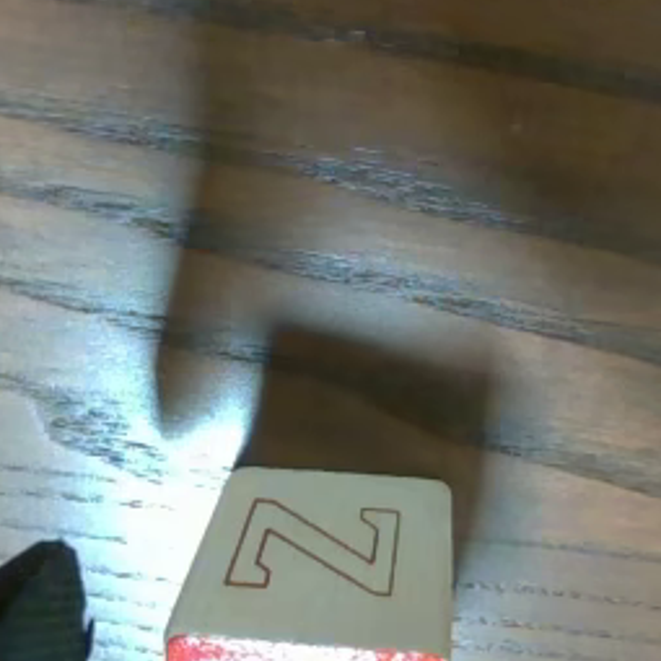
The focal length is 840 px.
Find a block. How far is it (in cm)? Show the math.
Pixel: (309, 623)
Edges: (172, 618), (449, 618)
Size in pixels = 449 - 172 = 277 px
Real size ≈ 2.9 cm
Distance = focal length × real size / size in pixels = 840 × 2.9 / 277 = 8.8 cm
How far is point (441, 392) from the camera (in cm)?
10.7
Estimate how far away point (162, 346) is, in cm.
10.8
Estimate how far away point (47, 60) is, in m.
0.095
